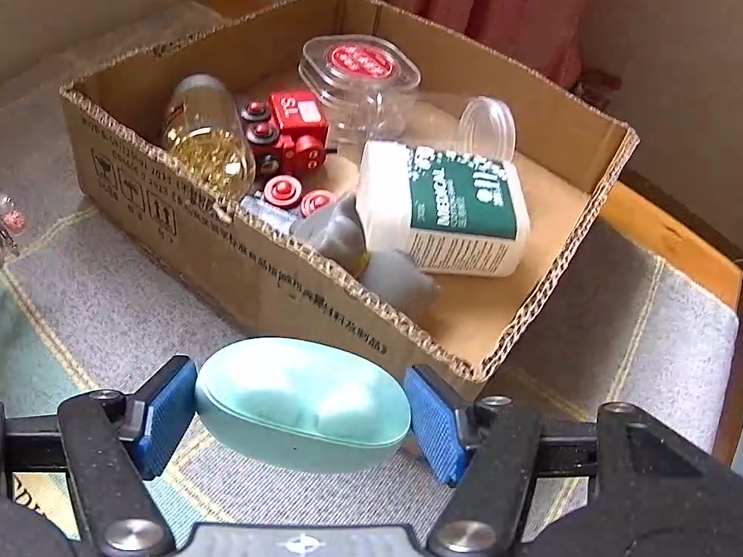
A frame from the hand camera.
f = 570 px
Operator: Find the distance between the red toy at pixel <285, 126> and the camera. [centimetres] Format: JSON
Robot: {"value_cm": 31.7}
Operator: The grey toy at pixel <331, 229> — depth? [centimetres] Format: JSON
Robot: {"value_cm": 22.7}
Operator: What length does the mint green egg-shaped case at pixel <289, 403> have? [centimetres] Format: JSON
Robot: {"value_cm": 4.9}
